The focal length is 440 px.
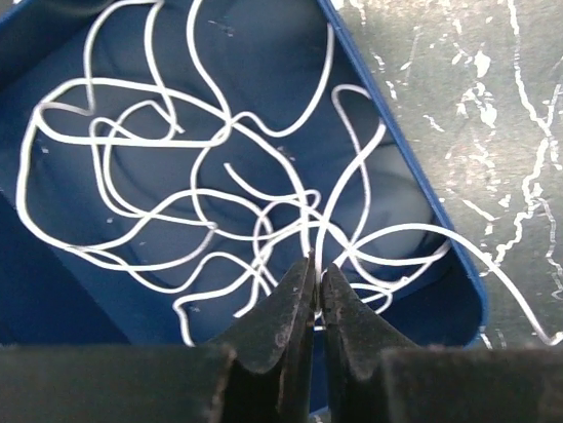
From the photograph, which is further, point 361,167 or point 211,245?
point 211,245

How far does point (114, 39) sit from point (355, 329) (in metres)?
0.170

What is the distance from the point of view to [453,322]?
0.587ft

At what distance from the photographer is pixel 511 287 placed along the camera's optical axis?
21.5cm

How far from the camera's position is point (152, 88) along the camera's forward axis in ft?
0.641

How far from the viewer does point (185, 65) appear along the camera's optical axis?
0.196 metres

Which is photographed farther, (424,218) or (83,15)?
(424,218)

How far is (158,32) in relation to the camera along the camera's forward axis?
193mm

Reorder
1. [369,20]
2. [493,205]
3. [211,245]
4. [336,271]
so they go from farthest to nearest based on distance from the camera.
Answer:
[211,245]
[493,205]
[369,20]
[336,271]

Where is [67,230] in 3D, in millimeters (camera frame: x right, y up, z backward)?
(-108, -10, -236)

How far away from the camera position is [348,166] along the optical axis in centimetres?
20.2

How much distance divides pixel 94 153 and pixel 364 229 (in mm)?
132

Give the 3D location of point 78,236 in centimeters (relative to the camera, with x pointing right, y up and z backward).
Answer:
(-10.3, -1.3, -23.6)

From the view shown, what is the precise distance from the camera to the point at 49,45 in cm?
19.1

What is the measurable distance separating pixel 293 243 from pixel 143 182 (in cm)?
7.8

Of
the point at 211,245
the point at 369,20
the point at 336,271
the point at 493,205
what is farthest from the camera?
the point at 211,245

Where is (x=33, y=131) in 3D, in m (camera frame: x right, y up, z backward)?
(-0.115, 0.037, -0.217)

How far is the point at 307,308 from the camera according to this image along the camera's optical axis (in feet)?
0.343

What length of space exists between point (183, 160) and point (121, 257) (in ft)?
0.212

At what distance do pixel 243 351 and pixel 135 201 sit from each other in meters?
0.164

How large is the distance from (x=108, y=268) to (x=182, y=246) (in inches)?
1.72

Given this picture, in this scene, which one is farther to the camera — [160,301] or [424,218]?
[160,301]

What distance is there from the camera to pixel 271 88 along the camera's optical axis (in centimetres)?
19.5
